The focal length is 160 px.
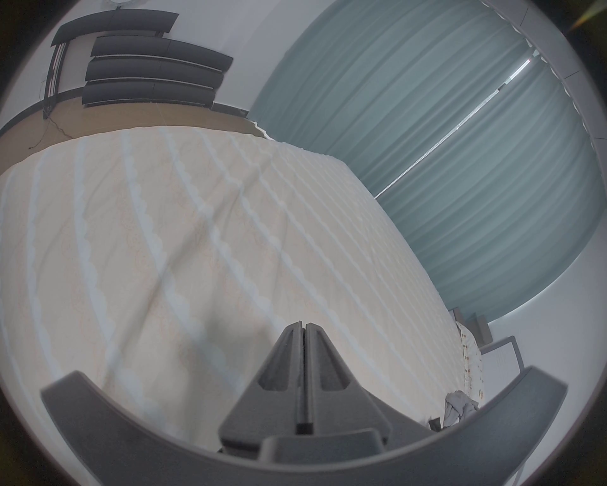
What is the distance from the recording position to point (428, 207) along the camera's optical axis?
1.025 metres

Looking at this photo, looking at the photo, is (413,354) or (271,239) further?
(413,354)

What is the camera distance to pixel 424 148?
0.899 meters

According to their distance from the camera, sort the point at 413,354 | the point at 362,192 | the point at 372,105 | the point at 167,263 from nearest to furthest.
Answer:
1. the point at 167,263
2. the point at 413,354
3. the point at 362,192
4. the point at 372,105

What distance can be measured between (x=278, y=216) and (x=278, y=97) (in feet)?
5.771

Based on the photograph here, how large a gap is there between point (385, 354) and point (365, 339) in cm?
7.0

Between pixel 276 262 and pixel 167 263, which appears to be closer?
pixel 167 263

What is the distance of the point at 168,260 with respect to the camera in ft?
0.446

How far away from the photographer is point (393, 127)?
0.956m

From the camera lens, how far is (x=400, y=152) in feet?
3.281

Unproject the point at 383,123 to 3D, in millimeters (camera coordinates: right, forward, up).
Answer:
(604, 980, 889)

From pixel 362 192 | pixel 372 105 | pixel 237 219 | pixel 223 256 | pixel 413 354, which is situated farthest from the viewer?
pixel 372 105

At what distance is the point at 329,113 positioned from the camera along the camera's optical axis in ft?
3.777

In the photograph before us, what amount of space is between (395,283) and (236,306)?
0.463 metres

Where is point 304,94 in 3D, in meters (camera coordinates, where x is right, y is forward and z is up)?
(0.017, 1.177, 1.354)

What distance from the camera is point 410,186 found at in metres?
1.047

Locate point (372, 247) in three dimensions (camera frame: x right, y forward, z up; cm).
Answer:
(21.2, 47.8, -1.6)

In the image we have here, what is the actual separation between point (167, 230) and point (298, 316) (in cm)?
18.6

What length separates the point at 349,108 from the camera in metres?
1.057

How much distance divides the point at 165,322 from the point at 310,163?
0.593 metres

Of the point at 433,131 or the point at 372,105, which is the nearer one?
the point at 433,131

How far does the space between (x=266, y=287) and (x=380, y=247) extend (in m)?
0.464

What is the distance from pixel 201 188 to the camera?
20.7cm
